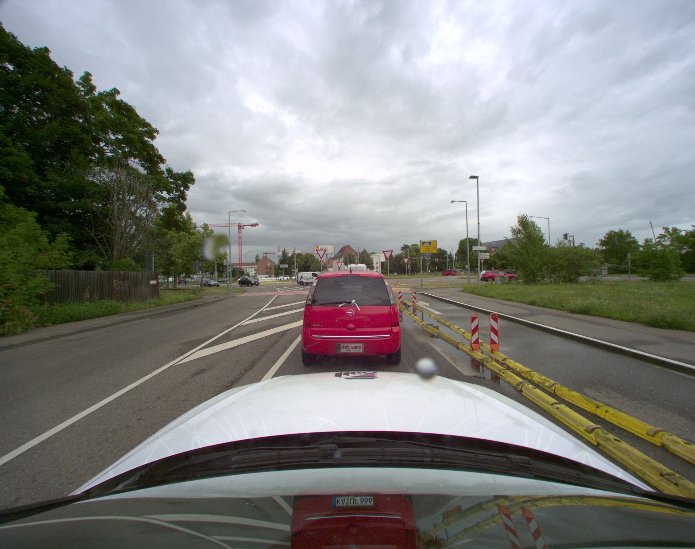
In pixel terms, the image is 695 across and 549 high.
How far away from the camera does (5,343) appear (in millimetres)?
6811

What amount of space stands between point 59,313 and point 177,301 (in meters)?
7.11

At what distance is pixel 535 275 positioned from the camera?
70.6 ft

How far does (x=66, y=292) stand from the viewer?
10629mm

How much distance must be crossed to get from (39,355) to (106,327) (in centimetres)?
409

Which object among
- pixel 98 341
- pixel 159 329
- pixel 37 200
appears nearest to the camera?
pixel 98 341

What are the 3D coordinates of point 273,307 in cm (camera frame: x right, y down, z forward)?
(-401, 171, 1313)

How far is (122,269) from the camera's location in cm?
1382

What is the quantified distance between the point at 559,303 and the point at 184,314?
15.5 metres

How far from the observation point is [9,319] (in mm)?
7833

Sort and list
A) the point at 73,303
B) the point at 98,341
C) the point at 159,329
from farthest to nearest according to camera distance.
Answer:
1. the point at 73,303
2. the point at 159,329
3. the point at 98,341

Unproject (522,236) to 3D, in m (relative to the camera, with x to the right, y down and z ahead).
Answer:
(14.76, -3.14, 22.54)

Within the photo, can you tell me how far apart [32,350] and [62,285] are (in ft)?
19.6

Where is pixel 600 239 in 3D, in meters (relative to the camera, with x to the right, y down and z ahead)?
(68.39, -9.06, 71.71)

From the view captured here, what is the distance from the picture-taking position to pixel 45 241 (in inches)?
408

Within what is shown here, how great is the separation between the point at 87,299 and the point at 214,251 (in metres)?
24.0

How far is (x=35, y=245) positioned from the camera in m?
11.1

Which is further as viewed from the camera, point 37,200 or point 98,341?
point 37,200

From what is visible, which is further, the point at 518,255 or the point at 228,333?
the point at 518,255

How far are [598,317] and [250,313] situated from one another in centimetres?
1213

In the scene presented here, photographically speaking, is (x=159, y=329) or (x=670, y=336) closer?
(x=670, y=336)

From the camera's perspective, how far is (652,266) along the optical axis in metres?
21.3

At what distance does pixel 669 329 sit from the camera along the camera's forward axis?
5.85 meters
